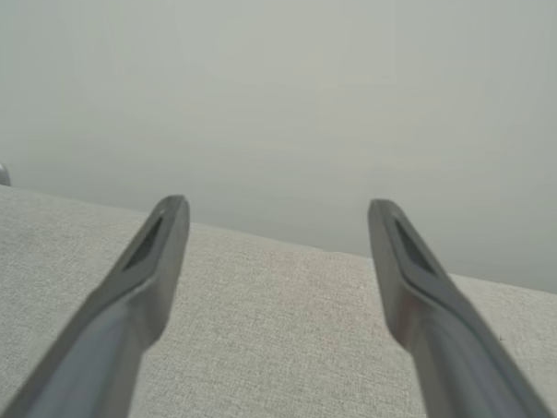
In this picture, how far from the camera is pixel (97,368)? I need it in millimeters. I'd estimate 69 mm.
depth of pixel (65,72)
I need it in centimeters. 71.1 cm.
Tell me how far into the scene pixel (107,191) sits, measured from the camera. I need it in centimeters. I'd estimate 81.2 cm.
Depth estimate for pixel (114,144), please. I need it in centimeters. The camera is 75.5 cm from pixel (114,144).
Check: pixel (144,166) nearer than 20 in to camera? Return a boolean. false
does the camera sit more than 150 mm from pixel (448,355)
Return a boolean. false
